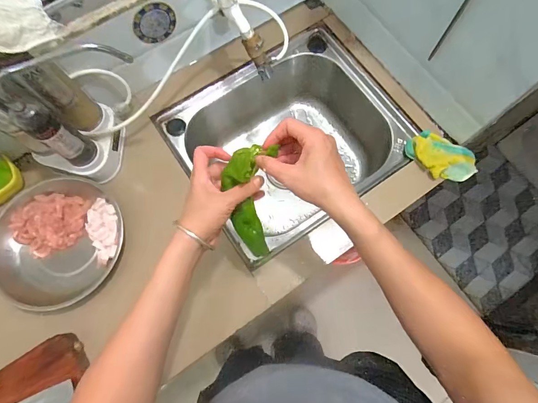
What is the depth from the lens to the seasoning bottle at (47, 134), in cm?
50.8
